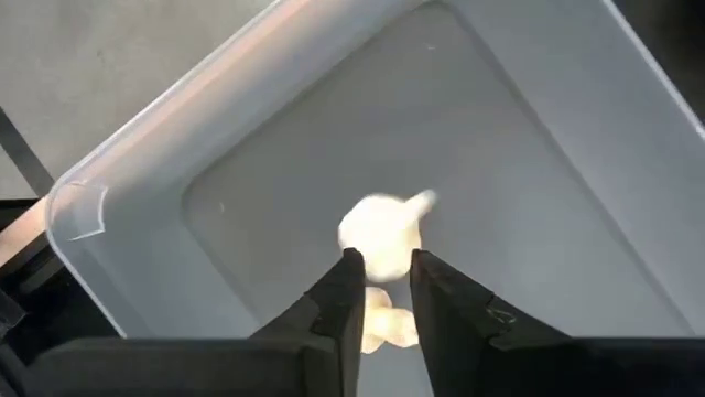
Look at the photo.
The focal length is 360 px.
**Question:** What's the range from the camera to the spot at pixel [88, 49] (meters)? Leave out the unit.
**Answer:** 1.051

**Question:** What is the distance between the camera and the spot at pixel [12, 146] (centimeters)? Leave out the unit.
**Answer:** 108.8

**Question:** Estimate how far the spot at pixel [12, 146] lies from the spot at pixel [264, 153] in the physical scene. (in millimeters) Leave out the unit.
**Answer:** 1369

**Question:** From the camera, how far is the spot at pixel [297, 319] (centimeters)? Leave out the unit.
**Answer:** 6.4

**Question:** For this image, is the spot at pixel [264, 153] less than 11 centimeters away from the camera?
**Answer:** no

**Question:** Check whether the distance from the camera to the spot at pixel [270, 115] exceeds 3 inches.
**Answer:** yes

